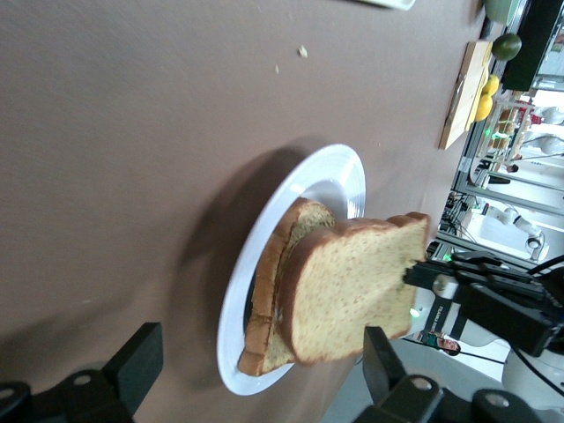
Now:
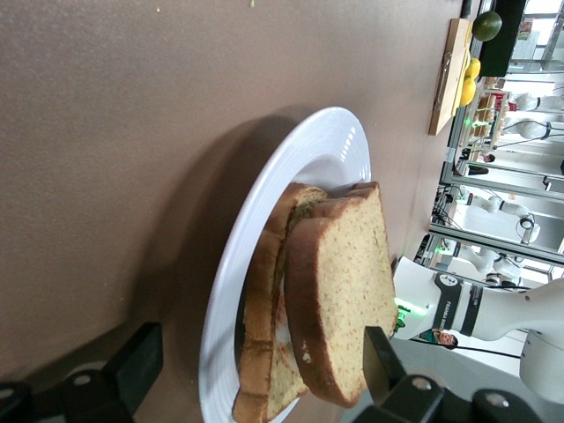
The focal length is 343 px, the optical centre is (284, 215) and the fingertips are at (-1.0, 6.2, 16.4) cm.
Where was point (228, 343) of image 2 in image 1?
[240, 313]
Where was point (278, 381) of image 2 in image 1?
[274, 346]
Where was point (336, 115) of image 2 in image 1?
[337, 149]
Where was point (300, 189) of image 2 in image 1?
[303, 203]
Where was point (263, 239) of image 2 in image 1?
[272, 240]
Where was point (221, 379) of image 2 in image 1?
[232, 339]
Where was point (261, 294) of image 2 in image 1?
[266, 281]
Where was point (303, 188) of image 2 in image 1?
[306, 202]
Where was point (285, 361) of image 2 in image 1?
[280, 333]
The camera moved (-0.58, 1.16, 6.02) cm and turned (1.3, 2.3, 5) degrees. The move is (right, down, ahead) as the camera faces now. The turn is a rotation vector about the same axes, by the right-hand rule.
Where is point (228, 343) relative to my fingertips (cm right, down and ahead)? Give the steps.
Match in image 1: (240, 313)
Lens distortion: small
Without the rotation = (240, 313) rotated by (-1.3, -2.3, -5) degrees = (235, 326)
Disparity in y = 326 - 343 = -17 px
Pixels from centre = 326 - 215 = 111 px
Depth = (focal length * move down - pixels from centre * move ahead) / disparity = (343 * 1.16 - 111 * 6.02) / (-17) = (397.88 - 668.22) / (-17) = -270.34 / (-17) = 15.9 cm
Right of the camera = (x - centre x) * depth / focal length = (228 - 284) * 15.9 / 343 = -2.6 cm
Down from the camera = (y - centre y) * depth / focal length = (343 - 215) * 15.9 / 343 = 5.9 cm
From the fingertips = (right, down, depth) - fingertips = (-2.6, 5.9, 15.9) - (-1.0, 6.2, 16.4) = (-1.6, -0.3, -0.5) cm
Between the fingers? yes
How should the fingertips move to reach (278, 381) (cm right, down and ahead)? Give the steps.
Match in image 1: (274, 346)
Lens distortion: small
Without the rotation = (274, 346) rotated by (-1.3, -2.3, -5) degrees = (272, 356)
Disparity in y = 356 - 381 = -25 px
Pixels from centre = 356 - 215 = 141 px
Depth = (focal length * move down - pixels from centre * move ahead) / disparity = (343 * 1.16 - 141 * 6.02) / (-25) = (397.88 - 848.82) / (-25) = -450.94 / (-25) = 18.0 cm
Right of the camera = (x - centre x) * depth / focal length = (278 - 284) * 18.0 / 343 = -0.3 cm
Down from the camera = (y - centre y) * depth / focal length = (381 - 215) * 18.0 / 343 = 8.7 cm
From the fingertips = (right, down, depth) - fingertips = (-0.3, 8.7, 18.0) - (-1.0, 6.2, 16.4) = (0.7, 2.5, 1.6) cm
Between the fingers? no
